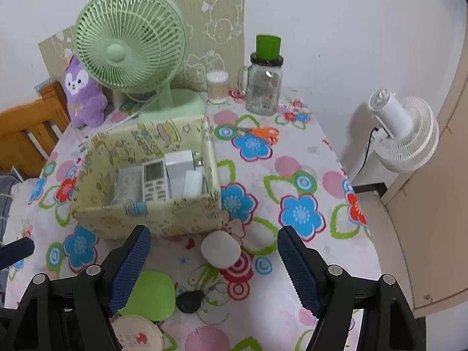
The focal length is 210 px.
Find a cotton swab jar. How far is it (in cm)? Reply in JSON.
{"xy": [217, 87], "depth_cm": 46.8}
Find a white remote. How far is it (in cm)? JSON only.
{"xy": [155, 182], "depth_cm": 32.2}
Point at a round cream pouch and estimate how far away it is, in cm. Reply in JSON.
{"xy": [135, 338], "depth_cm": 18.6}
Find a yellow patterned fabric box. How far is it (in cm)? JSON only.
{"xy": [162, 217], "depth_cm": 23.5}
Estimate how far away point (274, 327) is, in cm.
20.2
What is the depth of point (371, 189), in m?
1.115
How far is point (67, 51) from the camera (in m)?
0.393
